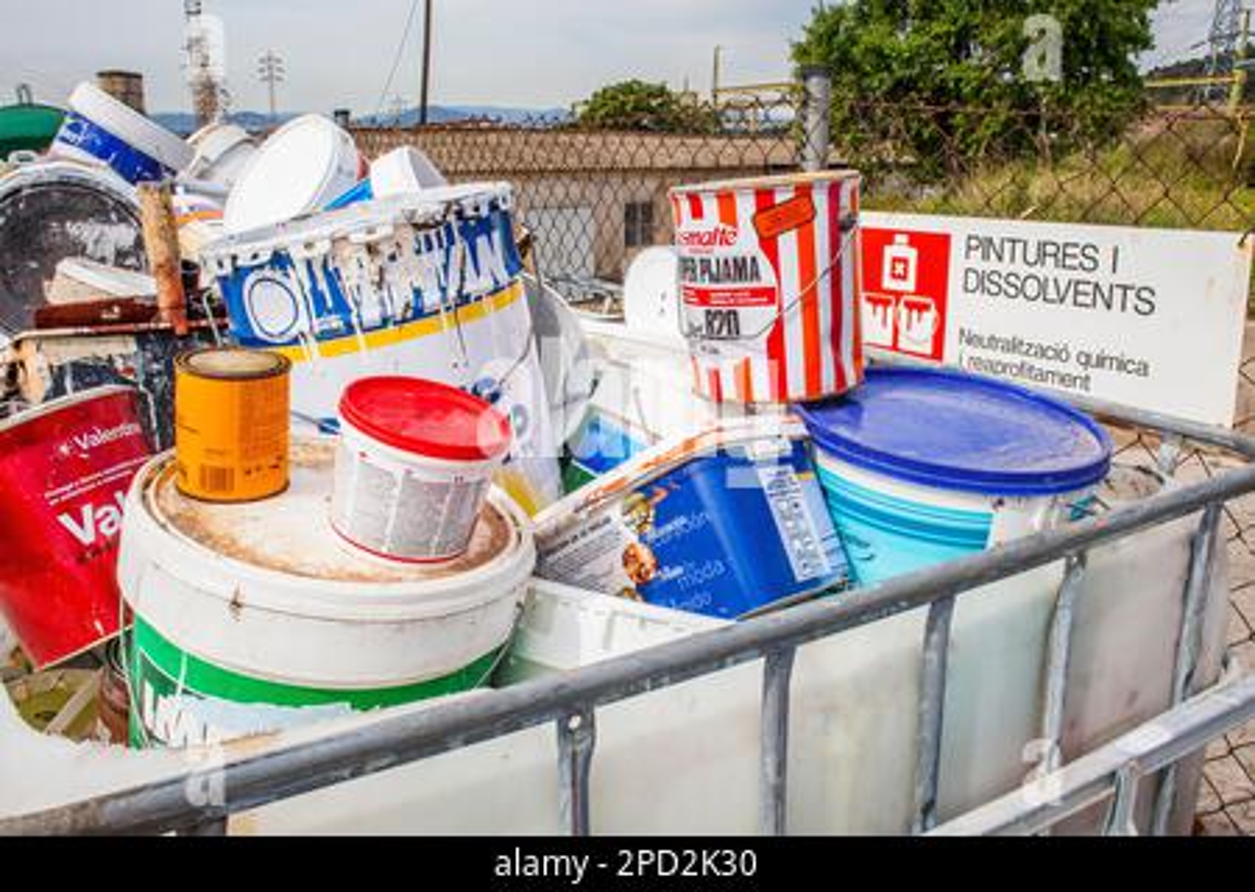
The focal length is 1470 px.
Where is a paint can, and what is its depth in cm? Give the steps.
Pixel: (297, 611)
Edge pixels: (135, 617), (520, 600)
Span in the image = √((520 − 135)² + (617 − 600)²) = 385 px
Physical span ≈ 28.8 cm
Depth = focal length × physical span ÷ span in the image = 1470 × 28.8 ÷ 385 = 110.0 cm
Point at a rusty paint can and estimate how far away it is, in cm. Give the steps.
Pixel: (232, 425)
Edge pixels: (232, 347), (232, 500)
Span in the image = 500 − 347 = 153 px
Physical span ≈ 12.3 cm
Depth = focal length × physical span ÷ span in the image = 1470 × 12.3 ÷ 153 = 118.2 cm
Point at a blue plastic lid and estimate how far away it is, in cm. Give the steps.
Pixel: (960, 433)
Edge pixels: (799, 411), (1108, 455)
Span in the image = √((1108 − 799)² + (455 − 411)²) = 312 px
Physical span ≈ 29.1 cm
Depth = focal length × physical span ÷ span in the image = 1470 × 29.1 ÷ 312 = 137.1 cm
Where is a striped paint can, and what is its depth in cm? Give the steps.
Pixel: (771, 285)
Edge pixels: (765, 177), (776, 402)
Span in the image = √((776 − 765)² + (402 − 177)²) = 225 px
Physical span ≈ 21.8 cm
Depth = focal length × physical span ÷ span in the image = 1470 × 21.8 ÷ 225 = 142.4 cm
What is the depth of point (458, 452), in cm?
108.2
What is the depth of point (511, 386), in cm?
150.9
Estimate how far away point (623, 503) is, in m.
1.318
